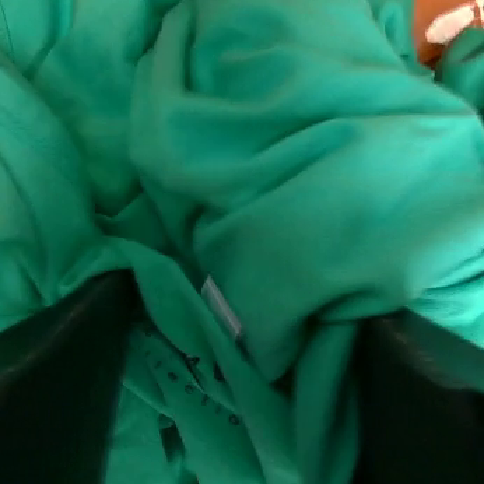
Is the green garment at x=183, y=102 less than 2.3 cm away from the gripper tips or not? True or false?
false
